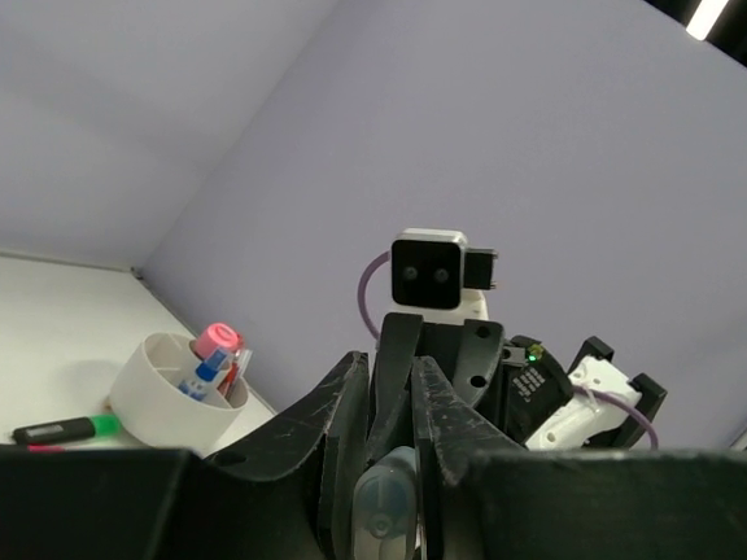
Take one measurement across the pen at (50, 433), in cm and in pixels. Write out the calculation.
Physical span ≈ 10.5 cm
Edges: (13, 439), (118, 422)
Span in the image = √((118 − 13)² + (439 − 422)²) = 106 px
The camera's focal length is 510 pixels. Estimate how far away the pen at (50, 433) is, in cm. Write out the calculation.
Distance from the camera = focal length × physical span / span in the image = 510 × 10.5 / 106 = 50.5 cm
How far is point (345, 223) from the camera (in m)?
0.94
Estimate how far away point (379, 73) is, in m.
0.93
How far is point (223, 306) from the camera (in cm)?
99.3
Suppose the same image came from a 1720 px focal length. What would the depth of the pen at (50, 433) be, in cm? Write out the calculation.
Distance from the camera = focal length × physical span / span in the image = 1720 × 10.5 / 106 = 170.4 cm
